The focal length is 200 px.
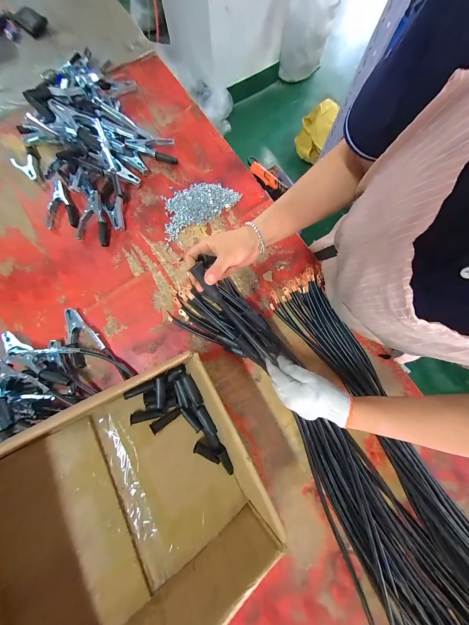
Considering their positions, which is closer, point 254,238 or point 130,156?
point 254,238

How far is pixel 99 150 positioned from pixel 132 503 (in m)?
0.83

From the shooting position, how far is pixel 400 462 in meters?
0.43

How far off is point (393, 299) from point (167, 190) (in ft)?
2.09

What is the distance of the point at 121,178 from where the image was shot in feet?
1.86

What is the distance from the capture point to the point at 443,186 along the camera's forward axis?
0.14 metres

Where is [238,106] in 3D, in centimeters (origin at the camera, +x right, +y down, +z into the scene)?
(3.8, -178.7, 174.8)

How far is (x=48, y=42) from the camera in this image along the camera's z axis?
2.356 feet

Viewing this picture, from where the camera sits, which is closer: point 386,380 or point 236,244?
point 236,244

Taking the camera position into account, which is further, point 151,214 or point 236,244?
point 151,214

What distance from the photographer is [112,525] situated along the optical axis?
1.187ft

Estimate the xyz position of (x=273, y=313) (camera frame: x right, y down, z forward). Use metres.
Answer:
(0.101, 0.002, 0.521)

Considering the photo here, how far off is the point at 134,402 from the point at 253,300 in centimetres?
35.5

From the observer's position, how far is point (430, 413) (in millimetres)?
283

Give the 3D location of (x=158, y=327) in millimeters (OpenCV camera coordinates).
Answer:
(-193, 38, 511)

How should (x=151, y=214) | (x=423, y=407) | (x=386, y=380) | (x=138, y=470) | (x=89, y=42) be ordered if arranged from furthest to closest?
1. (x=89, y=42)
2. (x=151, y=214)
3. (x=386, y=380)
4. (x=138, y=470)
5. (x=423, y=407)

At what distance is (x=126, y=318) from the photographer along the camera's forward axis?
512 millimetres

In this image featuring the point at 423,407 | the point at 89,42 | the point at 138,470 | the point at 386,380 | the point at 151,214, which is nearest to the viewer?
the point at 423,407

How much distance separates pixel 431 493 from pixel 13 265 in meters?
1.12

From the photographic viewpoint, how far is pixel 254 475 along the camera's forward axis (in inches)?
12.37

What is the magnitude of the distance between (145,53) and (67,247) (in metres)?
0.78

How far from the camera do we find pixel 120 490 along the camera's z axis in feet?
1.24

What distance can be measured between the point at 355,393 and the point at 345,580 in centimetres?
38.4
